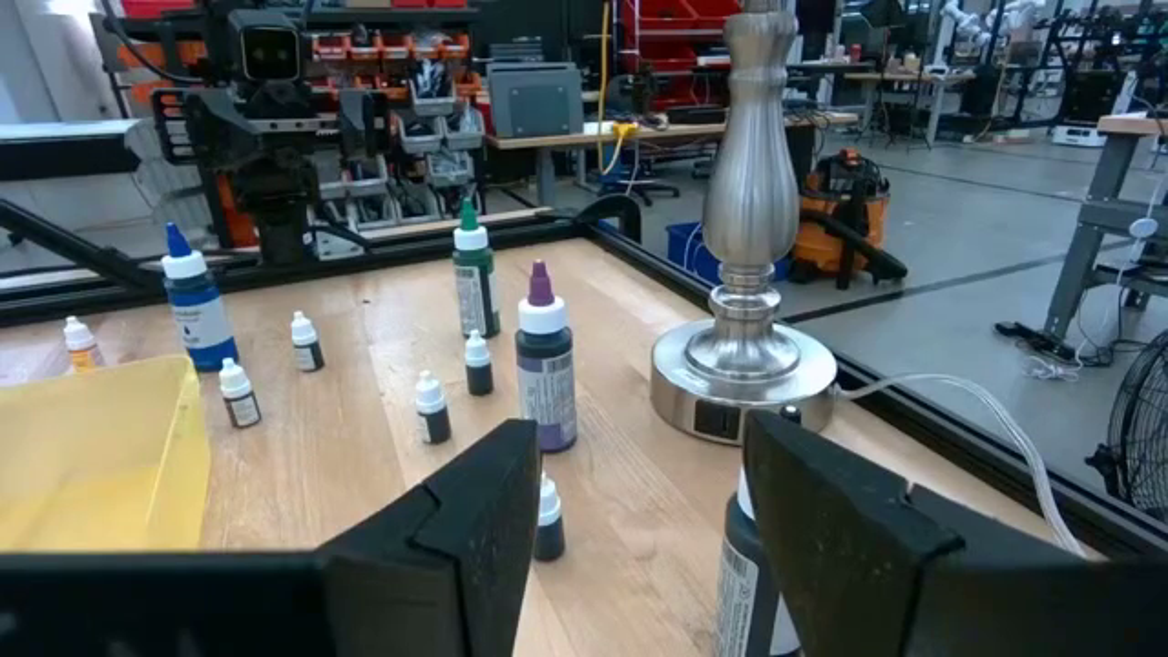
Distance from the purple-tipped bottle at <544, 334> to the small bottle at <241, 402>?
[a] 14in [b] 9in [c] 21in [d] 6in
b
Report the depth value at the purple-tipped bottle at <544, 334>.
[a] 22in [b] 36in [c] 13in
c
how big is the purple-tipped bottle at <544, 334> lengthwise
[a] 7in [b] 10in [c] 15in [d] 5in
d
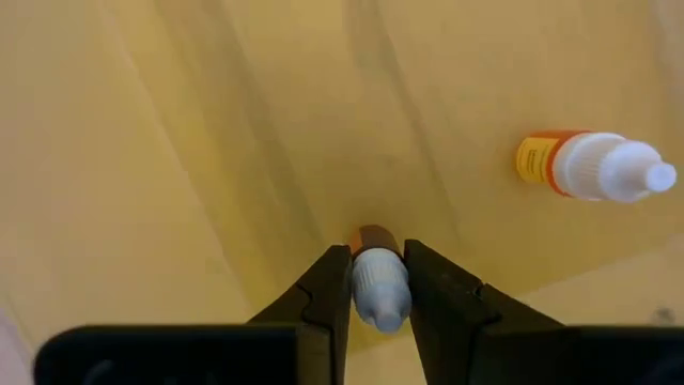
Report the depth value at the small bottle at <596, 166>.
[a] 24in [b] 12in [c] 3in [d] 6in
c
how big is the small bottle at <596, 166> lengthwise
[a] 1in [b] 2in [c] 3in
b
